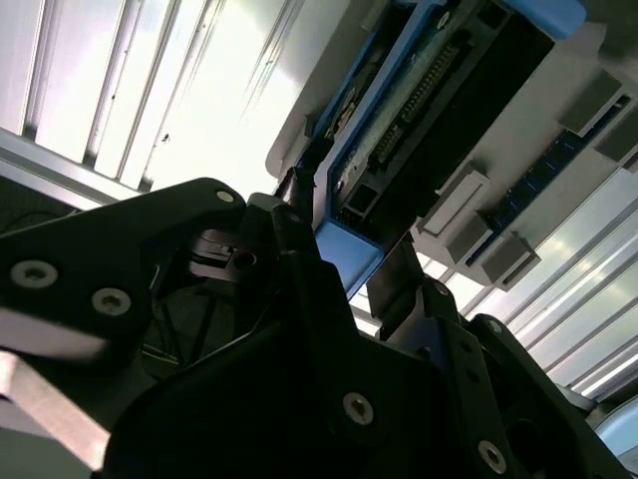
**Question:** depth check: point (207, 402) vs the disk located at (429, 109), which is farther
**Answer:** The disk located at (429, 109)

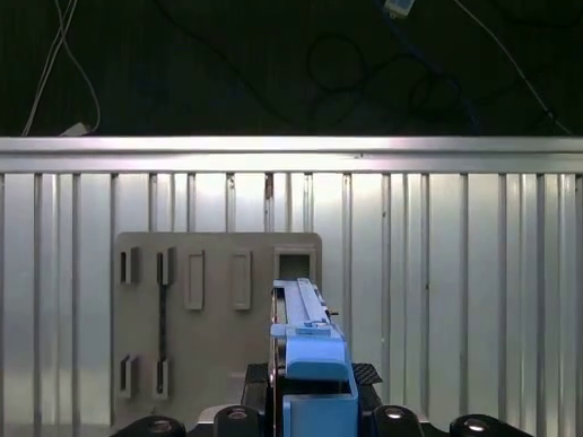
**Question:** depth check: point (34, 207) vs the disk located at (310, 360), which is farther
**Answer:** Point (34, 207)

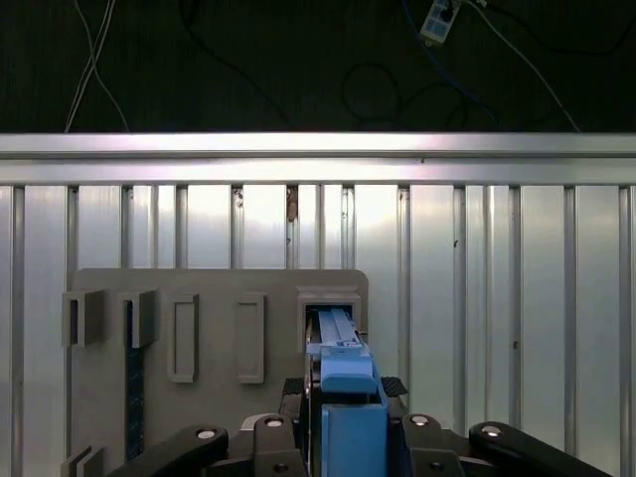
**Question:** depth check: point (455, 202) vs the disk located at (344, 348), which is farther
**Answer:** Point (455, 202)

